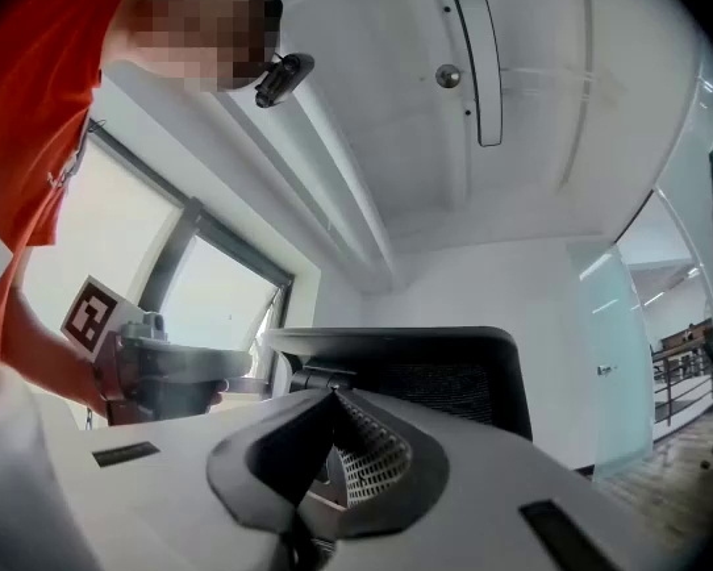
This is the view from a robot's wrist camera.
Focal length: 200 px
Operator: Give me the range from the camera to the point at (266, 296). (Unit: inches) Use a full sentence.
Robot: The z-distance from the camera to the point at (266, 296) is 62.6 in.
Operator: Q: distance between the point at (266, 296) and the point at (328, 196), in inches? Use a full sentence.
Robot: The 3D distance between the point at (266, 296) and the point at (328, 196) comes to 38.6 in.
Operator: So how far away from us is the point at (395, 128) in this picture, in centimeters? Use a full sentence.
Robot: In this image, the depth of the point at (395, 128) is roughly 195.8 cm.
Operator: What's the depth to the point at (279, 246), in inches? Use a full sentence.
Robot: The point at (279, 246) lies at roughly 52.9 in from the camera.
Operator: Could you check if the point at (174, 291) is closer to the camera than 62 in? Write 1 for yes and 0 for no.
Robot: 1
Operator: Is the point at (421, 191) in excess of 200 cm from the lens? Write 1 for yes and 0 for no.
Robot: 1
